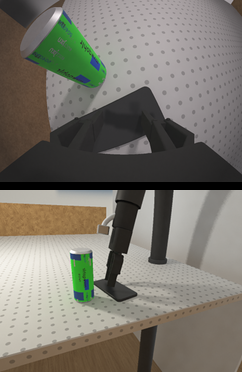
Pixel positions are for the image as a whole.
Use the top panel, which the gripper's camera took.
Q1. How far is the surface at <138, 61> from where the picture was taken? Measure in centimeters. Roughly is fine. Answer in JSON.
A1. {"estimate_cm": 17}

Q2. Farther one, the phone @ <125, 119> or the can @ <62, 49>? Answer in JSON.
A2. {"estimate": "phone"}

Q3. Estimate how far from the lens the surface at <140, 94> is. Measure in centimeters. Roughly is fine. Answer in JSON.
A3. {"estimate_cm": 15}

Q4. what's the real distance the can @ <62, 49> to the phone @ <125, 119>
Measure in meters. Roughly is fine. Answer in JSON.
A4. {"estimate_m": 0.13}

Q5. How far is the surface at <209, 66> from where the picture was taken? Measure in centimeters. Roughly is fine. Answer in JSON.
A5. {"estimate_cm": 14}

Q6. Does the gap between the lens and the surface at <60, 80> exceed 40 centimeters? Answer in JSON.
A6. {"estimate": false}

